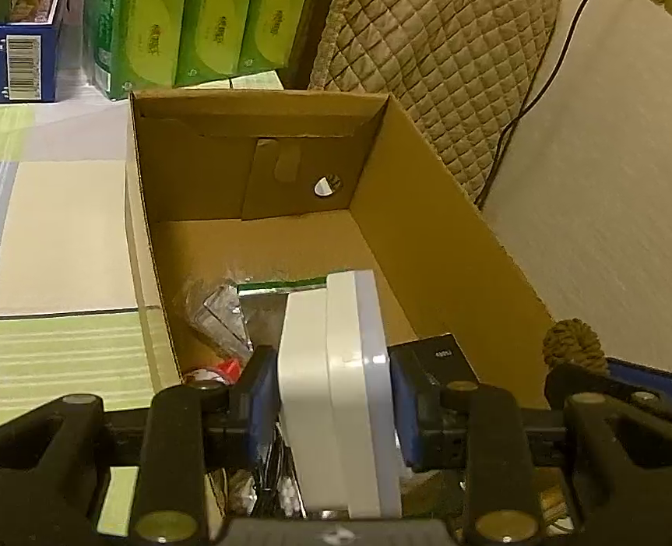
How far off is pixel 504,476 from whoever took this picture? Reply in plain English. -> Close to 7.4 cm.
What depth does the camera see pixel 596,276 at? Reply in plain English. -> I'd estimate 84.9 cm.
Pixel 184,172 from pixel 126,245, distance? Reply in plain English. -> I'd say 7.7 cm.
What is the direct line distance between pixel 596,276 and pixel 301,396? Reply in plain English. -> Estimated: 82.8 cm.
Tell me the distance from the camera to pixel 126,245. Reply in plain English. -> I'd estimate 45.2 cm.
Please tell me the depth of pixel 670,133 as seen from the camera. Reply in plain English. -> I'd estimate 69.6 cm.
How far is pixel 301,396 from where the picture was taken? Reply in plain English. -> Maybe 13.4 cm.
Distance from camera to pixel 184,172: does it exceed 80 cm? Write 1 for yes and 0 for no. -> 0
